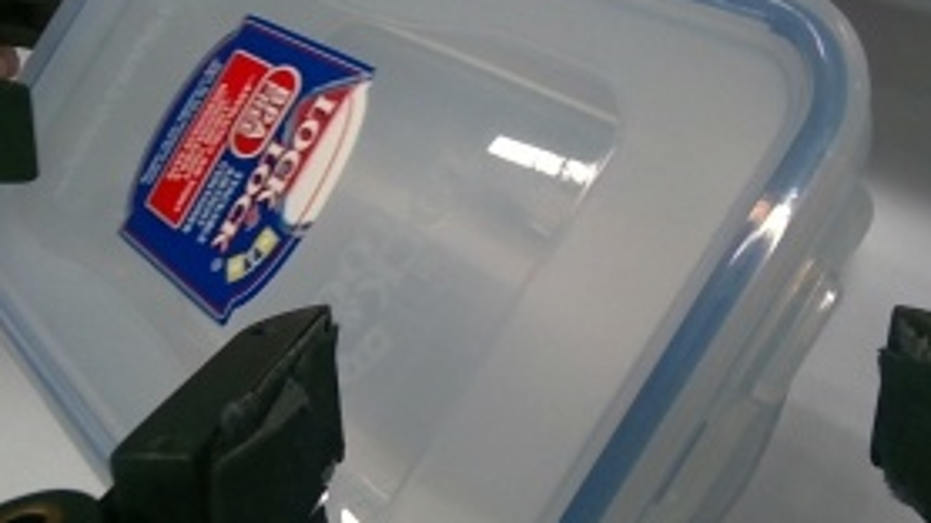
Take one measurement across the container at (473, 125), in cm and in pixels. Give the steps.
Real size ≈ 19.0 cm
Edges: (35, 61), (750, 463)
Apparent size = √((750 - 35)² + (463 - 61)²) = 820 px
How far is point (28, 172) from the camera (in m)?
0.162
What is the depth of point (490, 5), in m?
0.119
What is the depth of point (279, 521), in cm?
7.5
